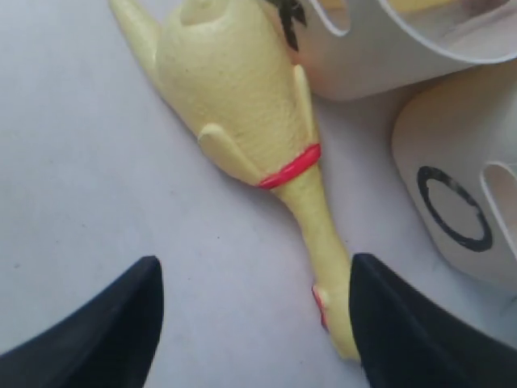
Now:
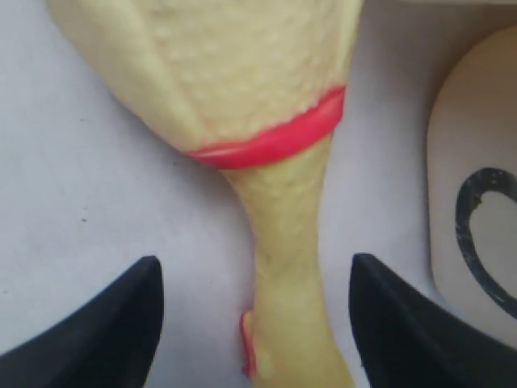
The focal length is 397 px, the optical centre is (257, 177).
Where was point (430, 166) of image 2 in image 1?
[403, 177]
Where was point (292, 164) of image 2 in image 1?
[300, 179]
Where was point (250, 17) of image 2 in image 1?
[267, 128]
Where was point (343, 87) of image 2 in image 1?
[318, 144]
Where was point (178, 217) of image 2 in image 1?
[262, 230]
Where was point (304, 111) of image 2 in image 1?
[299, 156]
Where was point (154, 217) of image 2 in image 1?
[250, 232]
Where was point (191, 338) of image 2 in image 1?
[284, 303]
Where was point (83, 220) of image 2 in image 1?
[218, 237]
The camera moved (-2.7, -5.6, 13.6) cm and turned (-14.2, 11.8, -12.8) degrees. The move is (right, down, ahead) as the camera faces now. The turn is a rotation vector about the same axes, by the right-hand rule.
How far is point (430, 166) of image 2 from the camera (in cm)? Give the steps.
Match in image 1: (403, 177)
Lens distortion: small
Without the rotation = (403, 177) rotated by (14.2, -11.8, 12.8) degrees = (325, 103)
Disparity in x = 325 - 430 = -105 px
Pixels from centre = 325 - 257 = 68 px
Depth = (focal length × move right - pixels from centre × move ahead) / disparity = (397 × (-2.7) - 68 × 13.6) / (-105) = (-1071.9 - 924.8) / (-105) = -1996.7 / (-105) = 19.0 cm
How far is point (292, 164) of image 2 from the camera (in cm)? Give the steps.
Match in image 1: (300, 179)
Lens distortion: small
Without the rotation = (300, 179) rotated by (14.2, -11.8, 12.8) degrees = (228, 80)
Disparity in y = 80 - 164 = -84 px
Pixels from centre = 80 - 177 = -97 px
Depth = (focal length × move down - pixels from centre × move ahead) / disparity = (397 × (-5.6) - (-97) × 13.6) / (-84) = (-2223.2 - (-1319.2)) / (-84) = -904 / (-84) = 10.8 cm
